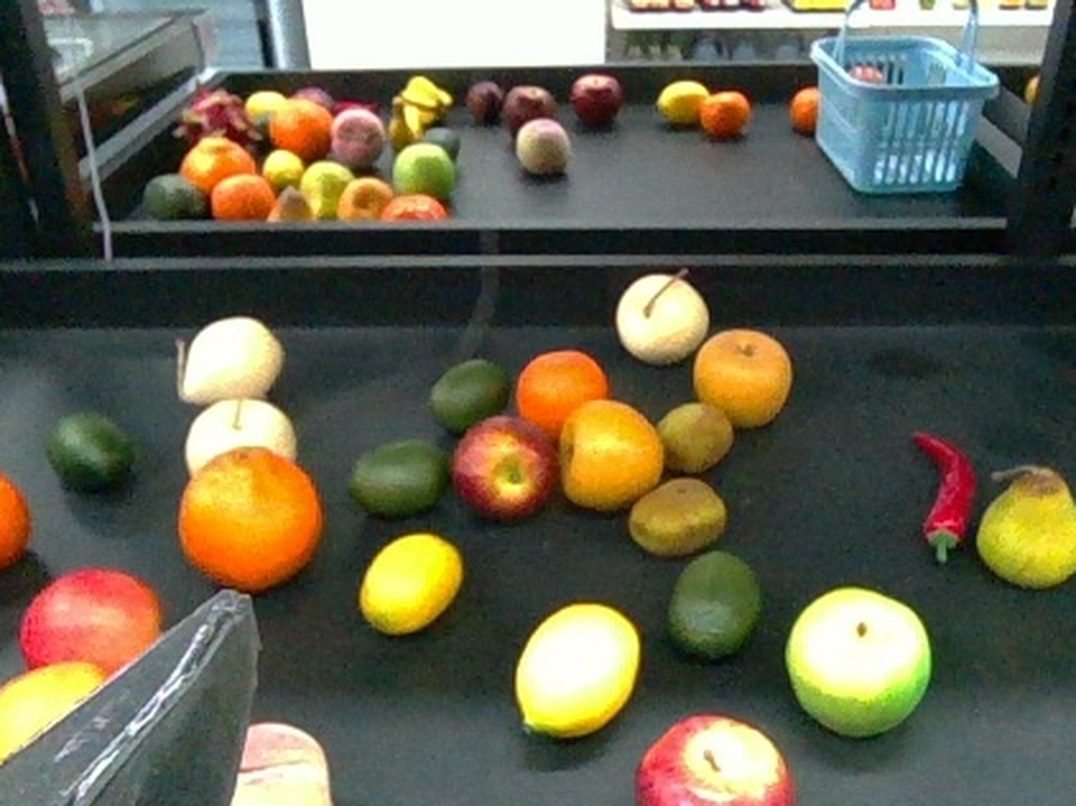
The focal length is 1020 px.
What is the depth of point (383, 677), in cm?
64.5
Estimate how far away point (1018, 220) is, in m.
1.09
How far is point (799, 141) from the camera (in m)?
1.70
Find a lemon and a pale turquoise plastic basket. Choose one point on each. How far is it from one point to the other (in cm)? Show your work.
Lemon: pixel (416, 572), depth ≈ 66.3 cm
Pale turquoise plastic basket: pixel (898, 136), depth ≈ 143.4 cm
Gap in the image plane ≈ 74.3 cm
Depth gap = 143.4 − 66.3 = 77.1 cm
Total distance = √(gap in the image plane² + depth gap²) = √(74.3² + 77.1²) = 107.1 cm
